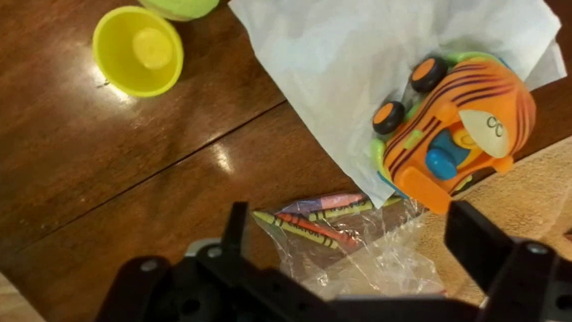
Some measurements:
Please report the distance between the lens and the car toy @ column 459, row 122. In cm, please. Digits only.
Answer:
25.4
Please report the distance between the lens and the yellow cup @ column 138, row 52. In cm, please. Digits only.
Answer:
26.7
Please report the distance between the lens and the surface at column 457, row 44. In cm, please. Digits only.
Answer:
27.3
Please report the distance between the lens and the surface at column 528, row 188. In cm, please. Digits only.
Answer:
32.4
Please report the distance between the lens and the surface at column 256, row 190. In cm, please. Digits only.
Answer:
32.1
